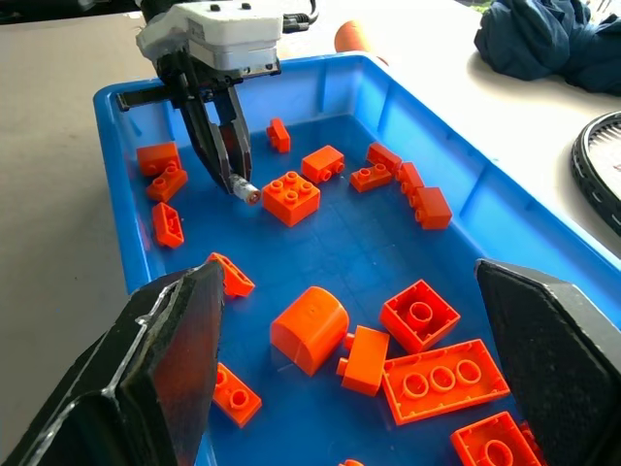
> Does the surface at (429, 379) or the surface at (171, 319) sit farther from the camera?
The surface at (429, 379)
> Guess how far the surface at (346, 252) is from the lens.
~26.2 cm
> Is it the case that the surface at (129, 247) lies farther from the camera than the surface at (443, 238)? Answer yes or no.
No
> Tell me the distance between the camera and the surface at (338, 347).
~21.3 cm
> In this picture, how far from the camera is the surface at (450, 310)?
~21.1 cm
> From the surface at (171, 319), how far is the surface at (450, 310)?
~18.0 cm
